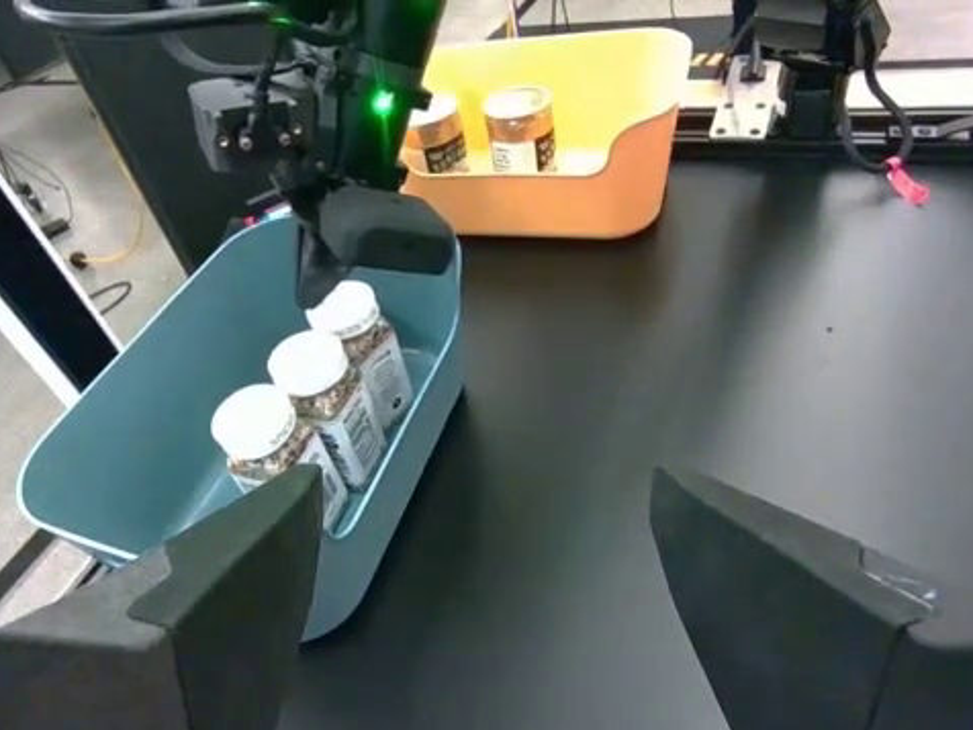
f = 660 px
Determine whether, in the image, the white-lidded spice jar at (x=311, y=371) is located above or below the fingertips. Above.
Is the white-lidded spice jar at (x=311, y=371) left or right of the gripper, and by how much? Left 7.9 centimeters.
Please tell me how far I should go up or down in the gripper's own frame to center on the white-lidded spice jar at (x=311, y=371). Down 7.4 centimeters.
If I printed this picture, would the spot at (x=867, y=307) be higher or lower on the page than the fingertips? Higher.
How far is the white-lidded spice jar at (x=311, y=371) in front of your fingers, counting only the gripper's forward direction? 26.6 centimeters.
